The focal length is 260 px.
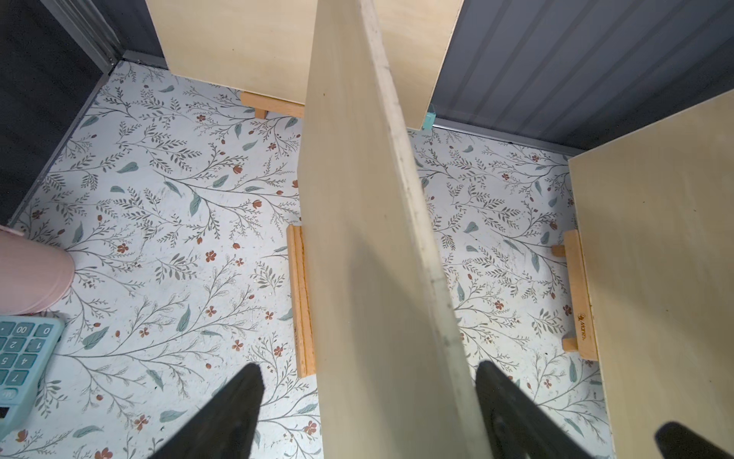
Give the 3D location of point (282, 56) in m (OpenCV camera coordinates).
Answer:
(-0.135, -0.260, 0.412)

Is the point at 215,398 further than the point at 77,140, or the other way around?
the point at 77,140

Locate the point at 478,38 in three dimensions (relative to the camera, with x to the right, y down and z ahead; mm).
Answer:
(185, -296, 427)

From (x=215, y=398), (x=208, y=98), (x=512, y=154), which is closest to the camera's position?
(x=215, y=398)

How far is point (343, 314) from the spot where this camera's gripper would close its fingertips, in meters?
0.09

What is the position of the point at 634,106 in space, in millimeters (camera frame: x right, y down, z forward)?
(510, -220, 491)

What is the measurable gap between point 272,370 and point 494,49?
59.3cm

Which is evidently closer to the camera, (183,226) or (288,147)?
(183,226)

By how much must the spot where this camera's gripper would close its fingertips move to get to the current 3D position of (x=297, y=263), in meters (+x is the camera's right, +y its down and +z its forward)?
(-0.103, -0.003, 0.290)

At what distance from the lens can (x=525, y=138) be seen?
57.3 cm

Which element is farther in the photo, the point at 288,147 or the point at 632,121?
the point at 632,121

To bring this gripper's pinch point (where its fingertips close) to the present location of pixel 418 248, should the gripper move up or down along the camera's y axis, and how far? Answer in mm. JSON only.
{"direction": "up", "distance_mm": 45}

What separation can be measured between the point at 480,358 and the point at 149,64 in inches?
31.96

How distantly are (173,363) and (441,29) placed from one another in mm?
575

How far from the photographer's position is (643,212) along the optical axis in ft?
1.22

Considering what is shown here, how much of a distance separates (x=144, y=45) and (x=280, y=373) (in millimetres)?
658

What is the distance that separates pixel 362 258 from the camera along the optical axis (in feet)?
0.43

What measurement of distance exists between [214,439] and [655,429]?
0.50 metres

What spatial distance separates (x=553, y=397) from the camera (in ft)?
1.32

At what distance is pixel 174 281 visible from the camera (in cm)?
38.6

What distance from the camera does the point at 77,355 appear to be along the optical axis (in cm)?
34.1

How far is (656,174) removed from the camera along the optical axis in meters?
0.37

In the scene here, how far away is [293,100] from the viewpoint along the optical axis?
0.46 metres

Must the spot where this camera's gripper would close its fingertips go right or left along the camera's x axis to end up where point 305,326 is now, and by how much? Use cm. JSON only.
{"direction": "left", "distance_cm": 8.5}

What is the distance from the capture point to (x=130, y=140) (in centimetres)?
45.1

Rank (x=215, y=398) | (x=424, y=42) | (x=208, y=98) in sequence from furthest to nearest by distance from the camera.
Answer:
1. (x=208, y=98)
2. (x=424, y=42)
3. (x=215, y=398)
